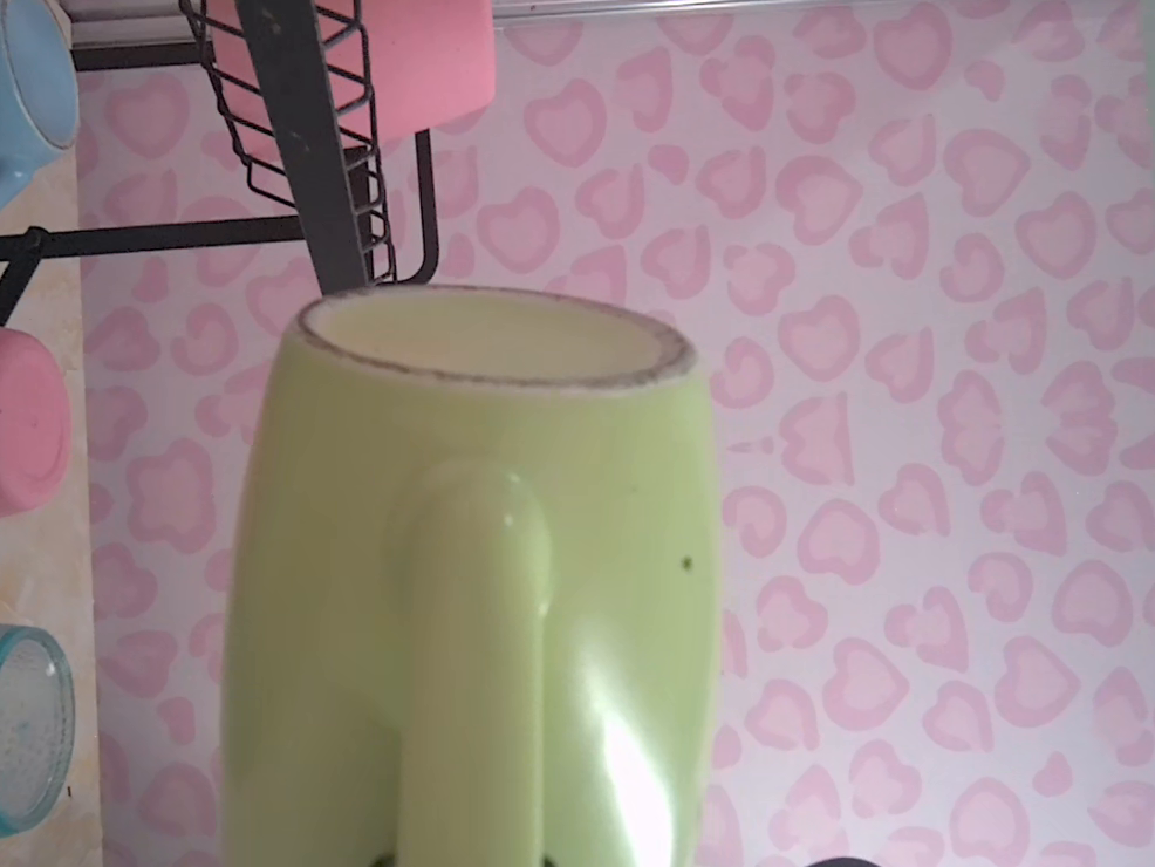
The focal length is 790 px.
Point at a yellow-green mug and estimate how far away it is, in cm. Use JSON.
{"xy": [476, 598], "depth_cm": 7.9}
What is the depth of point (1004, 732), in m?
0.680
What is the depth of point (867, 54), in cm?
69.6
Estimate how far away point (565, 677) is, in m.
0.091
